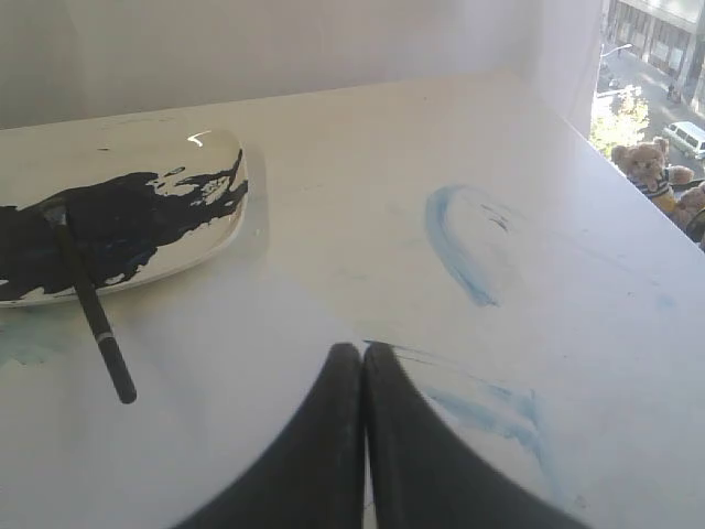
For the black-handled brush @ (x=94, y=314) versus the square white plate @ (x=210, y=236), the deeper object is the square white plate.
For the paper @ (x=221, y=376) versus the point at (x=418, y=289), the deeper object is the point at (x=418, y=289).
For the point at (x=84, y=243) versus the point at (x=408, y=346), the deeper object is the point at (x=84, y=243).
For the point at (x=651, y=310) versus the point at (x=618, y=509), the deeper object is the point at (x=651, y=310).
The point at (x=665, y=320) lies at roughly 13 inches from the camera.
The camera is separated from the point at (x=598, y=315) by 13 inches.
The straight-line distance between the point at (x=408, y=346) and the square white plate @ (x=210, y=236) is 7 inches.
